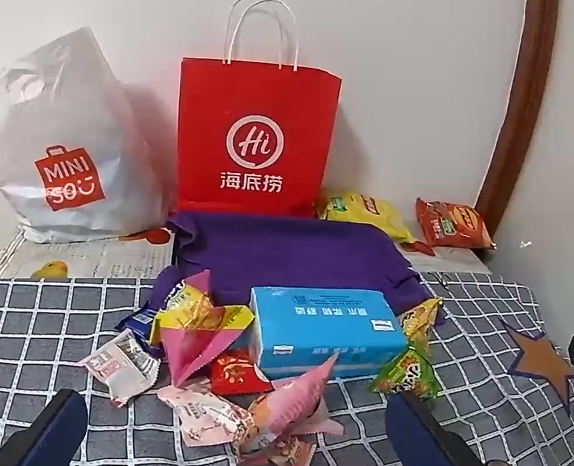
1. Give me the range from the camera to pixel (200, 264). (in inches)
approx. 18.7 in
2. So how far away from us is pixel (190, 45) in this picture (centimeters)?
approx. 51.6 cm
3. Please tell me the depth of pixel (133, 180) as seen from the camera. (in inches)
approx. 19.2 in
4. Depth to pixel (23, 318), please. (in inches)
approx. 12.9 in
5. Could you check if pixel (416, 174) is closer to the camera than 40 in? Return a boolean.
true
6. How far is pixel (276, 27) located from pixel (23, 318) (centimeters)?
approx. 56.6 cm
